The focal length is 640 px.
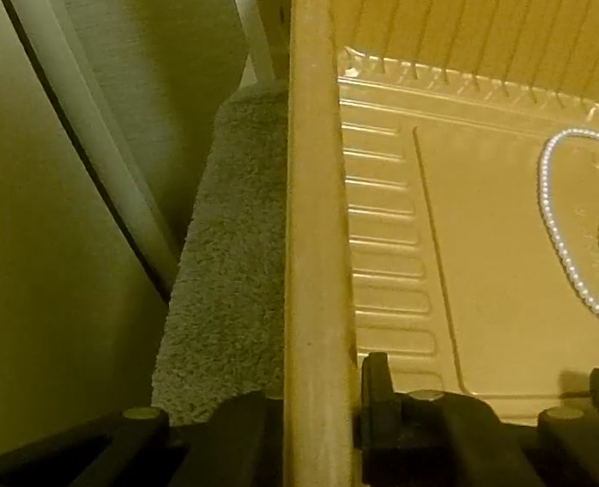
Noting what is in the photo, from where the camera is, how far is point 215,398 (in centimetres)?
25.2

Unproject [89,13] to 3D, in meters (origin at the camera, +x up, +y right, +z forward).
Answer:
(0.168, -0.159, 0.438)

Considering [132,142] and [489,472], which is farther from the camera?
[132,142]

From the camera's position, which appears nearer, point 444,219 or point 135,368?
point 444,219

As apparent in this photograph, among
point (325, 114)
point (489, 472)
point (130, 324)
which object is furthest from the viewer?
point (130, 324)

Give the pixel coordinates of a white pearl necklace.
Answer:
(596, 224)

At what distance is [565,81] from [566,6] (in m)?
0.041

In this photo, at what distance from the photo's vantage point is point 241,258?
292mm

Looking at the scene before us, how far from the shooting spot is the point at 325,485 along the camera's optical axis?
99 millimetres

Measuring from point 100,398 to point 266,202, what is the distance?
279 millimetres

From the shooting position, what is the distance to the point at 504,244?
23.1cm

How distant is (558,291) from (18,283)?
0.336m

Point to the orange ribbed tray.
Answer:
(555,27)

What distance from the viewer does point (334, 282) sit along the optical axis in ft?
0.412

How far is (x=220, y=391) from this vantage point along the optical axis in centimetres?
25.3

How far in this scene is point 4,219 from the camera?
15.30 inches

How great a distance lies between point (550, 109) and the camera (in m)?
0.294

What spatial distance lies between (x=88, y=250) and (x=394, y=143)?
1.057ft

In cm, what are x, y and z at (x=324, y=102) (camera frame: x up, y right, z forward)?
(3.6, 0.6, 15.9)
